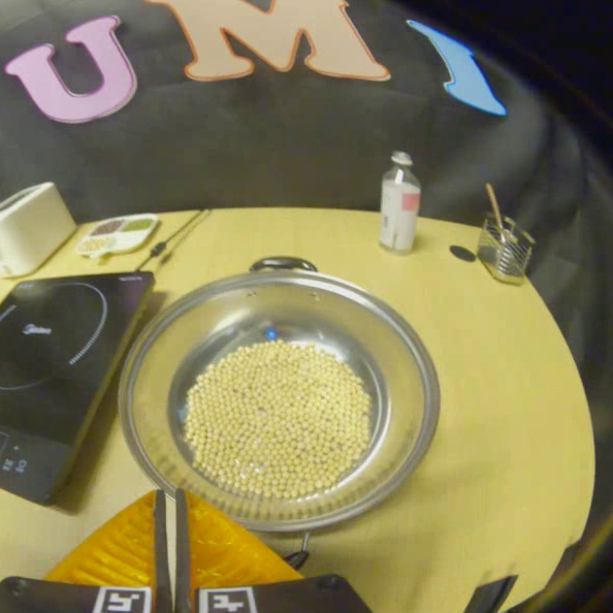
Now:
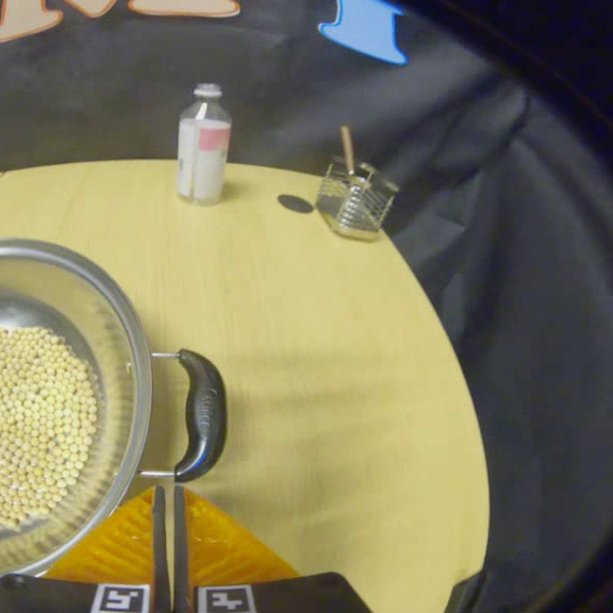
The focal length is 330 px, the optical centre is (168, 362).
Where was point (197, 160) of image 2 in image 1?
[399, 218]
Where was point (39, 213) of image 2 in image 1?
[273, 251]
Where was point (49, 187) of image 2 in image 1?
[268, 228]
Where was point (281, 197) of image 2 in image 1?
[451, 247]
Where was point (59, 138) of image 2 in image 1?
[266, 185]
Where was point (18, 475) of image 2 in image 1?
[315, 452]
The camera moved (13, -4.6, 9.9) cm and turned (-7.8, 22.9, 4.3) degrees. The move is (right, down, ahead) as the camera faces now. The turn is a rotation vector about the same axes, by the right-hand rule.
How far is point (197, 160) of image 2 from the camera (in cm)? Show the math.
Same point in image 1: (399, 218)
Lens distortion: too large to triangulate
Depth by eye ≈ 32.9 cm
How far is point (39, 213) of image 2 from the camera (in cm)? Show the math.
Same point in image 1: (273, 251)
Lens distortion: too large to triangulate
Depth by eye ≈ 38.5 cm
